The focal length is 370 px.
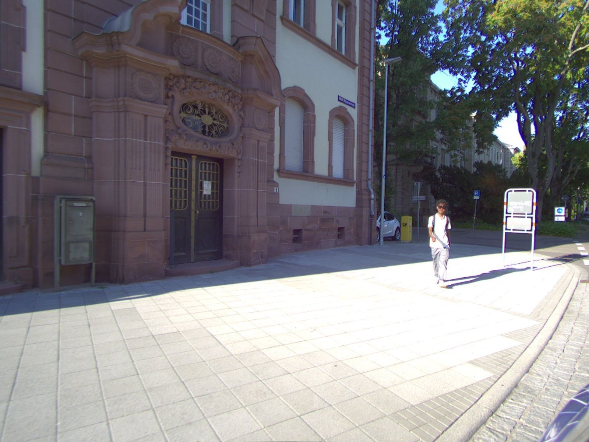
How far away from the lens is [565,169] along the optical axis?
4436 centimetres

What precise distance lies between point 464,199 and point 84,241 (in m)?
33.7

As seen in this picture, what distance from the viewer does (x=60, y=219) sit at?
5780 mm

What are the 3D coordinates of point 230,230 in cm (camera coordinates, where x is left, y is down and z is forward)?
(153, 21, 868)

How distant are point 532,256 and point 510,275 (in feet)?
16.1

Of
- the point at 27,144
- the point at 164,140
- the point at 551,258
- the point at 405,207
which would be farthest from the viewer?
the point at 405,207

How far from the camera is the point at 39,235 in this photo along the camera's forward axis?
19.5 feet

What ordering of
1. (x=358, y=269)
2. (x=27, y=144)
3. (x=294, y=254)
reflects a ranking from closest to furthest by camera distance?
(x=27, y=144) → (x=358, y=269) → (x=294, y=254)

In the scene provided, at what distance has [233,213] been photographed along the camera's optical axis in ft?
28.3

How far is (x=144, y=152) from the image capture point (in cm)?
666

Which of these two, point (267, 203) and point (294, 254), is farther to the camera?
point (294, 254)

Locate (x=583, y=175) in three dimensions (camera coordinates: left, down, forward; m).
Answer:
(-33.72, -5.08, 43.13)

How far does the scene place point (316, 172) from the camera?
39.2 ft

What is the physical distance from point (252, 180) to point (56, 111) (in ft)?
13.5

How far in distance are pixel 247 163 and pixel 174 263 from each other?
275 centimetres

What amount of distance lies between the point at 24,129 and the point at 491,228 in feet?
108

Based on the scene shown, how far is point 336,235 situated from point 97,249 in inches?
329

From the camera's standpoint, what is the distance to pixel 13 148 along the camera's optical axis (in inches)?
223

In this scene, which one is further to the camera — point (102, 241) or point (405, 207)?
point (405, 207)

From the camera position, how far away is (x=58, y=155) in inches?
241

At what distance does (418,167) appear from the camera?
119 feet

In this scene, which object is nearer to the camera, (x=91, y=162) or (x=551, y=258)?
(x=91, y=162)

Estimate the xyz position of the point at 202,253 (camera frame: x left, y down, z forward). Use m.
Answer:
(2.12, 0.73, 8.37)
